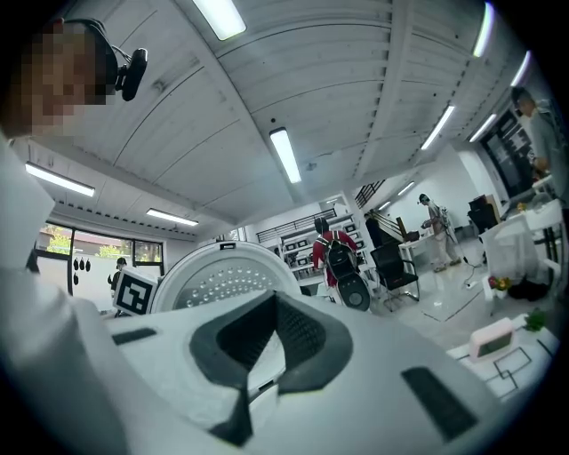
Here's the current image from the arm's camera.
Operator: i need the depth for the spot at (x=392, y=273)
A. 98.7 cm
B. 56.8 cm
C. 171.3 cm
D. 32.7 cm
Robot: C
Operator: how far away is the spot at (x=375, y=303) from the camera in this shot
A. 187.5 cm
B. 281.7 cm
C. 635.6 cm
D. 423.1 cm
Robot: A
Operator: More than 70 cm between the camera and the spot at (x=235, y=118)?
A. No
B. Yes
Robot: B
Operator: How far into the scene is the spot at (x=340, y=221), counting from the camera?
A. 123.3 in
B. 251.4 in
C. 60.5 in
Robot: A
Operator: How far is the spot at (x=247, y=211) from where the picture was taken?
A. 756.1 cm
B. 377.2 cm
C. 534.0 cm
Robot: B
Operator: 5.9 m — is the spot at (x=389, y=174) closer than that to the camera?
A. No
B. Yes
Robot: B
